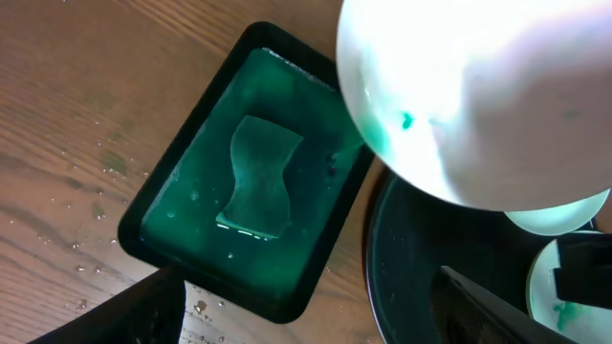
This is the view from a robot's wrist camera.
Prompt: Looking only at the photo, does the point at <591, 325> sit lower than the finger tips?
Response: Yes.

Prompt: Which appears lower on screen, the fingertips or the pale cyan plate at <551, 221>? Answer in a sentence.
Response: In the image, the fingertips appear lower than the pale cyan plate at <551, 221>.

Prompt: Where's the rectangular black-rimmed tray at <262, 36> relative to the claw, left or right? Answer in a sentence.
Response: Horizontally, the rectangular black-rimmed tray at <262, 36> is offset from the gripper to the left.

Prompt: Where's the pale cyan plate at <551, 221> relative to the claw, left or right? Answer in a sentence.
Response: Horizontally, the pale cyan plate at <551, 221> is offset from the gripper to the right.

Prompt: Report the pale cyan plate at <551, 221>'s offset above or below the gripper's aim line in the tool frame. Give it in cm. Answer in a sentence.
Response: The up/down move of the end effector in its own frame that lines it up with the pale cyan plate at <551, 221> is 16.1 centimetres down.

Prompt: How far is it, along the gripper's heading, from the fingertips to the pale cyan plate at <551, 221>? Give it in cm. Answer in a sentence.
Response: The gripper's remaining advance to be level with the pale cyan plate at <551, 221> is 26.2 centimetres.

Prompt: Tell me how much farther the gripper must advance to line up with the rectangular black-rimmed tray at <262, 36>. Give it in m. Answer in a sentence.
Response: In the pointing direction, the distance still to close between the jaws and the rectangular black-rimmed tray at <262, 36> is 0.305 metres.

